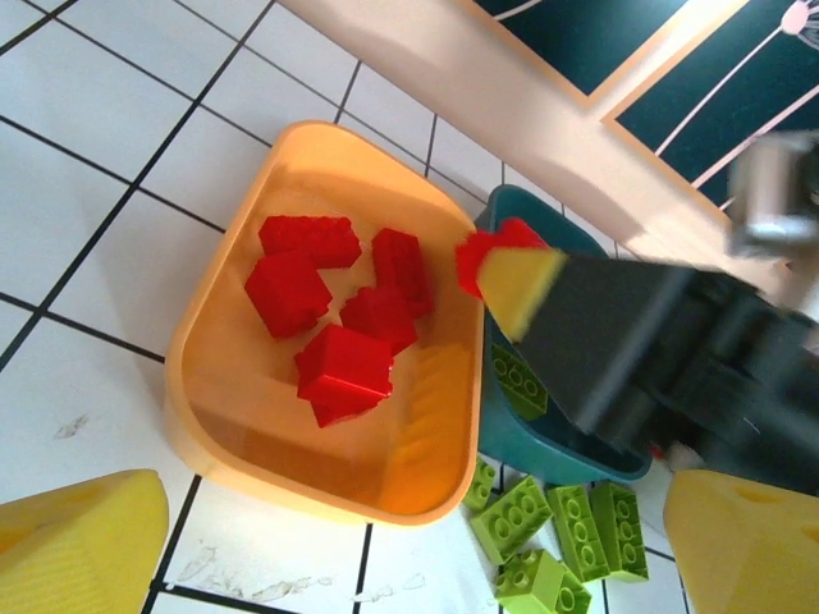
To set a sponge in the same half of the image as the part of the teal tray seen at 547,448, should the robot put it in the left or right half? Format: JSON -> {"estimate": "right"}
If this photo were rotated 90 degrees clockwise, would the teal tray seen at 547,448 end up nearer the bottom or top? Format: JSON -> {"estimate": "bottom"}
